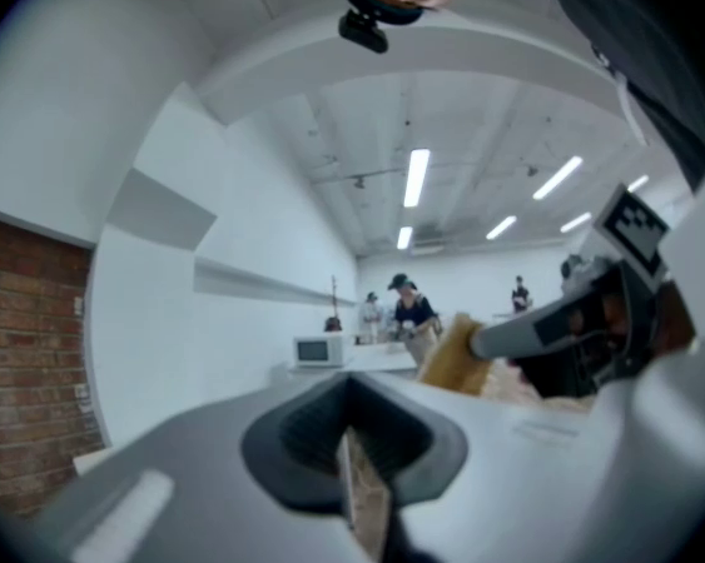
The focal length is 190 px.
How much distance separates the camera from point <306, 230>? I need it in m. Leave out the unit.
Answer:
2.16
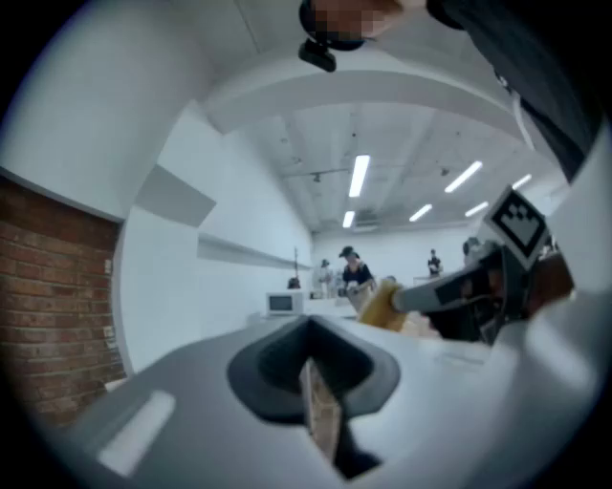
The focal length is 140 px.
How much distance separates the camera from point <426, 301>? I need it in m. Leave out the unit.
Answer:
0.11
